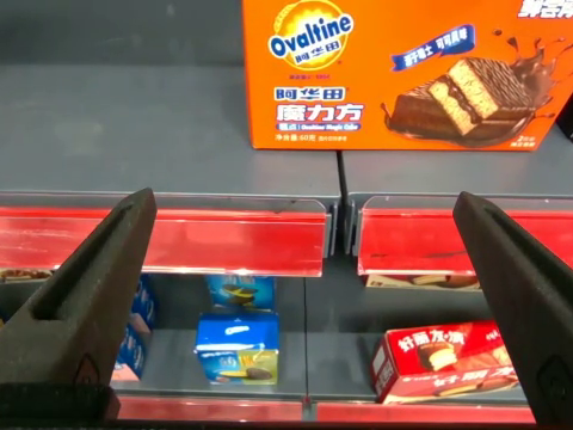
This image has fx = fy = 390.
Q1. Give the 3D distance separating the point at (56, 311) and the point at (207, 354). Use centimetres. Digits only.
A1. 40.9

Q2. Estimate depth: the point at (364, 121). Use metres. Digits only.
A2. 0.221

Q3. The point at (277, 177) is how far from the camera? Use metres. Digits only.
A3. 0.224

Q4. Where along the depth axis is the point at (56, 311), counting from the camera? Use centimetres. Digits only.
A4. 7.7

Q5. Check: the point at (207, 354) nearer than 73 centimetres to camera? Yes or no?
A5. yes

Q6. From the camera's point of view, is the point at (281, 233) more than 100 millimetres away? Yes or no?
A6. yes

